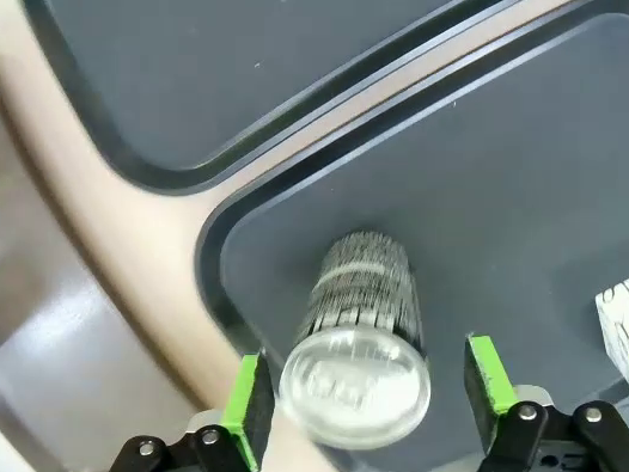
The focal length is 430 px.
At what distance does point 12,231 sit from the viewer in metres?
0.278

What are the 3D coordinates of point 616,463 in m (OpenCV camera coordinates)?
(0.067, 0.051, 0.070)

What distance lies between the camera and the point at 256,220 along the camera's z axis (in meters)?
0.247

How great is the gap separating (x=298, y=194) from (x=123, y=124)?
115 mm

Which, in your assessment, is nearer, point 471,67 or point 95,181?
point 471,67

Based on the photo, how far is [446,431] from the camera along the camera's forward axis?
0.282 m

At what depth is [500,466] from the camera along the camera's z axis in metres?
0.077

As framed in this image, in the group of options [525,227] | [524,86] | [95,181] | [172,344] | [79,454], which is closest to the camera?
[524,86]

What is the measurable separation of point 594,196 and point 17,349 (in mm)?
465

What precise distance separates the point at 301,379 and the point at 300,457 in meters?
0.209

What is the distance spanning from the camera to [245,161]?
0.770ft

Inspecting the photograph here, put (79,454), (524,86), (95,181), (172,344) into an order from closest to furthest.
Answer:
(524,86)
(95,181)
(172,344)
(79,454)

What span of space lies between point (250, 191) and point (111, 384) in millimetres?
205

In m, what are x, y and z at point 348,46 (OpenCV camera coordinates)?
(0.017, -0.098, 0.208)

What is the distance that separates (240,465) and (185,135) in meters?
0.195

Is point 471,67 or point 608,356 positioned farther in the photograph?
point 608,356

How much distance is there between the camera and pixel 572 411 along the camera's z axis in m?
0.264

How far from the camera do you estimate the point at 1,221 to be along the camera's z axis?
27.7cm

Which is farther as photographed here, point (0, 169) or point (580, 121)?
point (0, 169)

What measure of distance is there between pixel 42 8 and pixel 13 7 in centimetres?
3.4

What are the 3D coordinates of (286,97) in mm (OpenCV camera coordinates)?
(-15, -73, 222)

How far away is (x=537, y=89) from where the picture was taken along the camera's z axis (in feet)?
0.659

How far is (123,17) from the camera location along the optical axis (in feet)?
0.713
